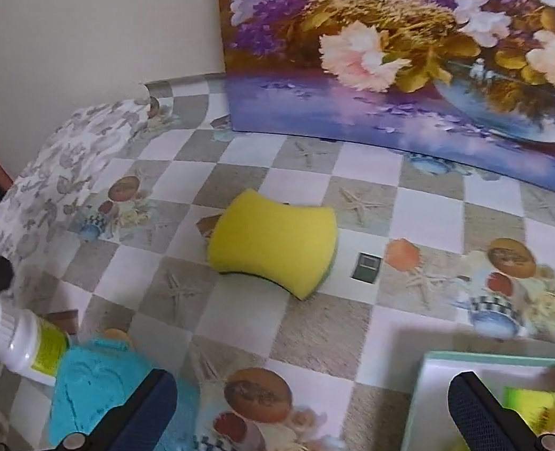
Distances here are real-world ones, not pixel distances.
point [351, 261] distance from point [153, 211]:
21.9 centimetres
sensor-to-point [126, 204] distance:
36.2 centimetres
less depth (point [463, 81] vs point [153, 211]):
point [463, 81]
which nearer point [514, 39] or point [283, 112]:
point [514, 39]
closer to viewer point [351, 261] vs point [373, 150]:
point [351, 261]
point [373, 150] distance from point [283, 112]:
10.8 centimetres
